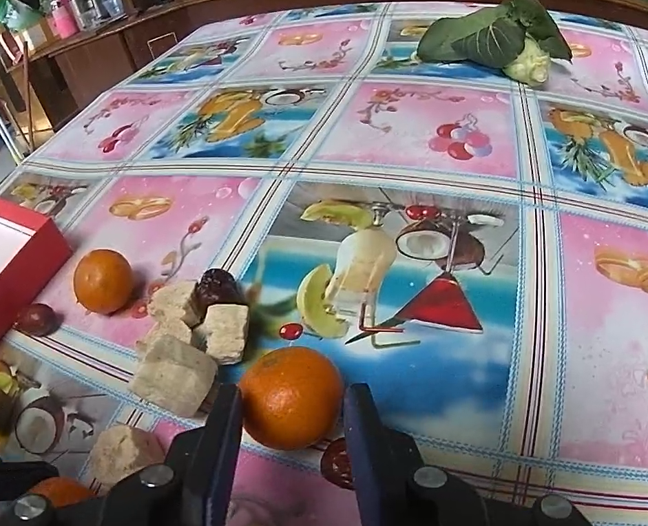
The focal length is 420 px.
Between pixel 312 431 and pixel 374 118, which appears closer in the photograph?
pixel 312 431

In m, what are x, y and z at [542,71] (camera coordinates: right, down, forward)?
(0.178, -0.155, 0.285)

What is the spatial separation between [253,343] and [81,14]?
1838 mm

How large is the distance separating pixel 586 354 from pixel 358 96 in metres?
0.253

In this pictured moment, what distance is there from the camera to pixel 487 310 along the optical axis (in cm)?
16.4

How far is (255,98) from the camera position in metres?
0.347

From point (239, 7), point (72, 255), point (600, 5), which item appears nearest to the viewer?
point (72, 255)

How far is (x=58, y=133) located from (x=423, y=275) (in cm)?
40.7

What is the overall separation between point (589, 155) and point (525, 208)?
85 millimetres

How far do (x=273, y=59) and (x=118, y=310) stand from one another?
33.4cm

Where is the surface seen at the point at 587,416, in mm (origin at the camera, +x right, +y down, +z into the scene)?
(97, 53, 124)

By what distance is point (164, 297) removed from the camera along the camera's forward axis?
0.582 feet

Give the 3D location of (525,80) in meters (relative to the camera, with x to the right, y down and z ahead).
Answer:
(0.169, -0.153, 0.302)

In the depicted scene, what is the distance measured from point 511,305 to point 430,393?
53 mm

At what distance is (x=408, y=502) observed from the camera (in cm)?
7.2

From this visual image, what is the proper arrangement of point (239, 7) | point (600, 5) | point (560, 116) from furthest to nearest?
1. point (239, 7)
2. point (600, 5)
3. point (560, 116)

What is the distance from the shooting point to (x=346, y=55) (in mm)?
395

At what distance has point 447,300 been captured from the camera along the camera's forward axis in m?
0.170

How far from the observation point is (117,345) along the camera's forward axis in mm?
178

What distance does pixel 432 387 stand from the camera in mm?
145

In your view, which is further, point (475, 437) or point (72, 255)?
point (72, 255)

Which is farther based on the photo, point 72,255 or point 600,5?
point 600,5

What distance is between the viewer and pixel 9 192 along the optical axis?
1.016 ft
